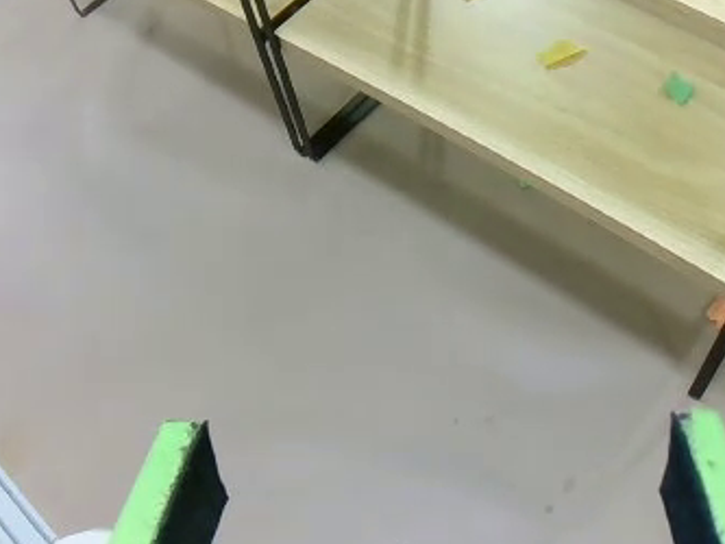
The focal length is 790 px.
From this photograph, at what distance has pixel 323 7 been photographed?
60.0 cm

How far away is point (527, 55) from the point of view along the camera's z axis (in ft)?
1.776

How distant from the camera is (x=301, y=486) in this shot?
0.576m

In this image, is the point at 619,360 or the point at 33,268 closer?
the point at 619,360

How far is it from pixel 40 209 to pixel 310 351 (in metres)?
0.339

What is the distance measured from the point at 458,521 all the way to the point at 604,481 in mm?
109

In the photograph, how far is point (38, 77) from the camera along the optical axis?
0.862 meters

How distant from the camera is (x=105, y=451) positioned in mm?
615

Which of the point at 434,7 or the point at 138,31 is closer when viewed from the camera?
the point at 434,7

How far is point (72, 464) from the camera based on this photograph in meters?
0.614

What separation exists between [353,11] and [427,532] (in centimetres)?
39.8

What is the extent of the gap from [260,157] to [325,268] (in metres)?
0.145

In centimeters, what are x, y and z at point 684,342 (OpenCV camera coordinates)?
(25.1, 5.7, 57.7)

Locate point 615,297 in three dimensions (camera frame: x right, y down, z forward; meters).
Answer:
(0.202, 0.021, 0.607)

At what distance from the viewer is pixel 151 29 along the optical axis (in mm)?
865

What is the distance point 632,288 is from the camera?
0.608 meters

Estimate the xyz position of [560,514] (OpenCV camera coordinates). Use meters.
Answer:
(0.140, 0.175, 0.531)

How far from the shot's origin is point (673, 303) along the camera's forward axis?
594mm

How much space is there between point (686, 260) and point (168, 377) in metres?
0.419

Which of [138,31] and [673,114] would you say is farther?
[138,31]

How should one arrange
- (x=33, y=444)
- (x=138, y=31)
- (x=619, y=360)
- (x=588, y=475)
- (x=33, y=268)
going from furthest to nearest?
(x=138, y=31) > (x=33, y=268) > (x=33, y=444) > (x=619, y=360) > (x=588, y=475)

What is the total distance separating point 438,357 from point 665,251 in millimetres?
218

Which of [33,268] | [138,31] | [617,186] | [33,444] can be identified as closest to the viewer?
[617,186]
